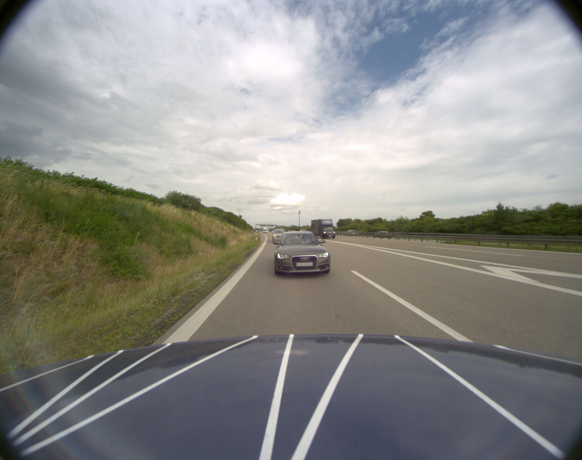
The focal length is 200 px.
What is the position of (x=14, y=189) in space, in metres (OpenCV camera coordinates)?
(-11.52, -1.79, 8.48)

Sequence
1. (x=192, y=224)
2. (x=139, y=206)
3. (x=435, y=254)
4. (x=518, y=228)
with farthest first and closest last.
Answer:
1. (x=518, y=228)
2. (x=192, y=224)
3. (x=139, y=206)
4. (x=435, y=254)

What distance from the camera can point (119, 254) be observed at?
296 inches

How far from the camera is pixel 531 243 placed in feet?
44.2

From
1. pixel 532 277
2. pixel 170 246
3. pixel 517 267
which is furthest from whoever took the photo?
pixel 170 246

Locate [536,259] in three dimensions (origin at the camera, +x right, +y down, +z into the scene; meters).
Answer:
(11.49, 1.29, 9.61)

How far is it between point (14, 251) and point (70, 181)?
58.8 feet

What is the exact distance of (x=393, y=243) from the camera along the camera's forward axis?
21.0 m

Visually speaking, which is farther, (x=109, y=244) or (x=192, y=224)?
(x=192, y=224)

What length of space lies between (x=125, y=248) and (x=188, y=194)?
46221mm

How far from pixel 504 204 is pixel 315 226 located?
29.9 metres

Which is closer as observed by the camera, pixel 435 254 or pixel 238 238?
pixel 435 254

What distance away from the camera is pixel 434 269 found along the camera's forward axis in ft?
25.6

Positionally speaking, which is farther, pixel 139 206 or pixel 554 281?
pixel 139 206

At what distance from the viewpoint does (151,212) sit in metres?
17.0

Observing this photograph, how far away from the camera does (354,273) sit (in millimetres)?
7477

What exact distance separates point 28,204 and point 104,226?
2313 millimetres

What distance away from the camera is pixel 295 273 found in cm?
609

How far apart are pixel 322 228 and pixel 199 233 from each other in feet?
78.1

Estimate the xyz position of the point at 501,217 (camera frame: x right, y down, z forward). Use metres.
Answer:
(33.03, -2.40, 32.27)

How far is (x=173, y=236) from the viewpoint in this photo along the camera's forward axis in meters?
14.3

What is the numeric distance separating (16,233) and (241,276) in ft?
22.3

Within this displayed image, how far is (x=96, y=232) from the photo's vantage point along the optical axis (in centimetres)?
865
